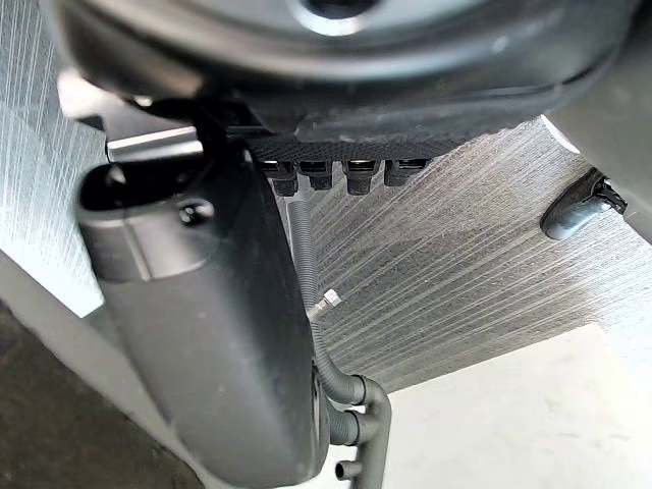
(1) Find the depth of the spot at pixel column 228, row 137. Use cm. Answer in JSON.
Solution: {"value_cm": 6}
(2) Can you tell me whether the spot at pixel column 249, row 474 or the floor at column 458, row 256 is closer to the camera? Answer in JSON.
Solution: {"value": "spot at pixel column 249, row 474"}
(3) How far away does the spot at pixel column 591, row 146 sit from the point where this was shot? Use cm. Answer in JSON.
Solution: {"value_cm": 7}
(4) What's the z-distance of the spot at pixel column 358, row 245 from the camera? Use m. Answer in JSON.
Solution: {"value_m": 0.76}
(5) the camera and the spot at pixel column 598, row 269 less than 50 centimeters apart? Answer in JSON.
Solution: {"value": false}
